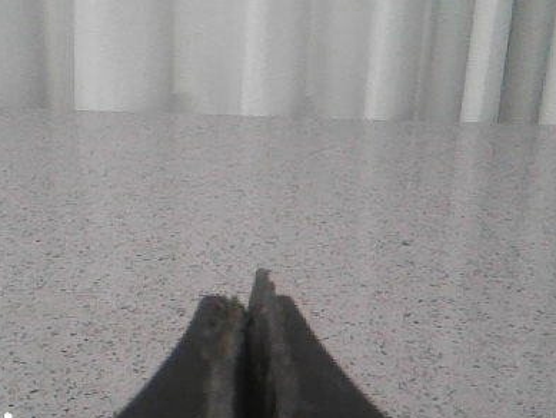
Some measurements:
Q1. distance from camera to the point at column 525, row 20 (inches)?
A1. 29.2 in, roughly.

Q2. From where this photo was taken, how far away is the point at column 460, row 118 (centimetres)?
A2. Maybe 76.8 cm.

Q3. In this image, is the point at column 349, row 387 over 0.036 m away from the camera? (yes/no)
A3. Yes.

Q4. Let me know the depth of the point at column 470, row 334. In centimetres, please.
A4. I'd estimate 33.5 cm.

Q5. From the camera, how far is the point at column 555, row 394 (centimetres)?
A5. About 29.2 cm.

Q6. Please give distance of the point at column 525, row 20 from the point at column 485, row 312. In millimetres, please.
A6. Best guess: 486 mm.

